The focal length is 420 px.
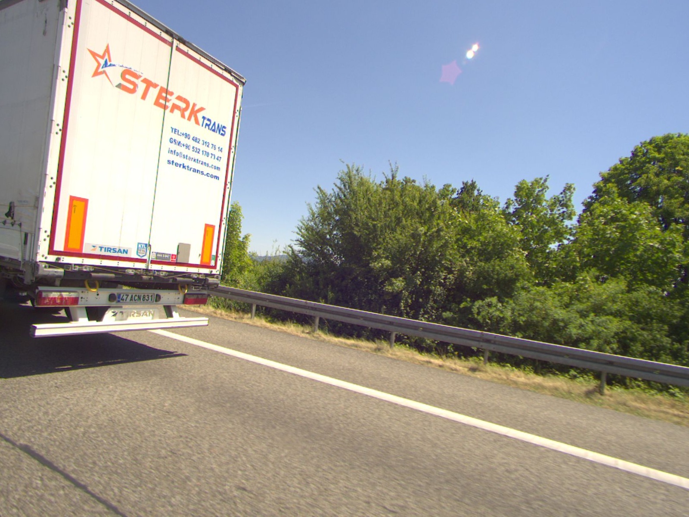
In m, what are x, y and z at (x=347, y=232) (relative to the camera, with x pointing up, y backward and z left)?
(0.76, -12.87, -0.08)

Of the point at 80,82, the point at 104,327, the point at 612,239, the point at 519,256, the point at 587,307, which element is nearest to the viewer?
the point at 80,82

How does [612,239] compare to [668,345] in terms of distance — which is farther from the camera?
[612,239]

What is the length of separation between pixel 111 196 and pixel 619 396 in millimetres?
8442

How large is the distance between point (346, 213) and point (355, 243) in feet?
3.25

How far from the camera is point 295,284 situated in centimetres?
1442

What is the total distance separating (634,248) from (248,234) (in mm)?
14051

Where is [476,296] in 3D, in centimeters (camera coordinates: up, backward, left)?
(-103, -1197, -368)

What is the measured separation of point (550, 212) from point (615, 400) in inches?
342

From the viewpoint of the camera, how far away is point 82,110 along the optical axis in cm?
381

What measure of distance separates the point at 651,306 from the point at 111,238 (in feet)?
37.8

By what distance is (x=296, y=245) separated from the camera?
630 inches

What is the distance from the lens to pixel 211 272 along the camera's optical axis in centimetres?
478

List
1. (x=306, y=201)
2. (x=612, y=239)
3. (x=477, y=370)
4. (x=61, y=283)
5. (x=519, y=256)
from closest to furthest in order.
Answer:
(x=61, y=283)
(x=477, y=370)
(x=519, y=256)
(x=612, y=239)
(x=306, y=201)

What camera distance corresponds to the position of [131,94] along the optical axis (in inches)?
148

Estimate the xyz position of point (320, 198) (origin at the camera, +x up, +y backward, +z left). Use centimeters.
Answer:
(192, -1416, 80)

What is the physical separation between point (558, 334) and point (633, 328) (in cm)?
159

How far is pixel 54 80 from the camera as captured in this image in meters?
4.09

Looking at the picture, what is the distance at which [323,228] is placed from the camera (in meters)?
14.9

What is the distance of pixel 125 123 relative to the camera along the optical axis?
12.1 ft

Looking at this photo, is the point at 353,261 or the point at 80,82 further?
the point at 353,261

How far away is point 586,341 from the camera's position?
10660 mm

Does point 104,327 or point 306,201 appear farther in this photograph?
point 306,201
